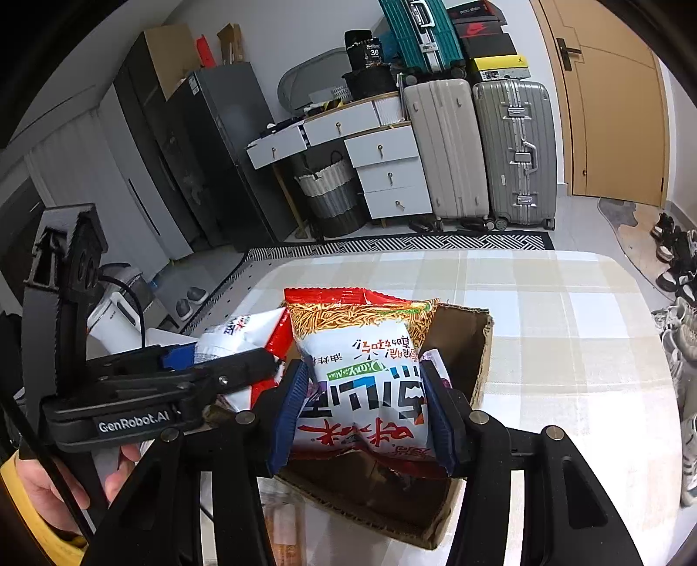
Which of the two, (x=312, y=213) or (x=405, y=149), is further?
(x=312, y=213)

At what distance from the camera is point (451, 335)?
21.4 cm

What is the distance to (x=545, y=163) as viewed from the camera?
0.96 m

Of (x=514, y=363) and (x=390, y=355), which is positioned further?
(x=514, y=363)

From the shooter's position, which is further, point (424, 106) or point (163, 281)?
point (163, 281)

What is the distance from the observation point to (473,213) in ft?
4.32

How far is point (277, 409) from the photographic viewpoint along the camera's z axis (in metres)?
0.08

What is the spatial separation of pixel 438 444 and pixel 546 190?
58.73 inches

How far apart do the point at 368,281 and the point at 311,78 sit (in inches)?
71.15

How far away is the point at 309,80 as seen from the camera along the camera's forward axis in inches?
54.06

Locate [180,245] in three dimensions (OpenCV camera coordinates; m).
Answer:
(-2.183, -0.663, 2.619)

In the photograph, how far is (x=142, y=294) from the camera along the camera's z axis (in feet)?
4.29

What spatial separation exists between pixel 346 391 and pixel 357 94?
1.51m

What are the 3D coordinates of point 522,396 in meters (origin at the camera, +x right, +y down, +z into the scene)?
(0.164, 0.098, 0.223)

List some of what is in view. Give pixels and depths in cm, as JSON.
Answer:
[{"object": "red-and-white noodle-snack bag", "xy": [362, 375], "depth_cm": 9.8}]

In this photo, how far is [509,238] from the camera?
4.029ft

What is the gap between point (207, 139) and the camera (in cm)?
144.1

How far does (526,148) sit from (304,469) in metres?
1.44
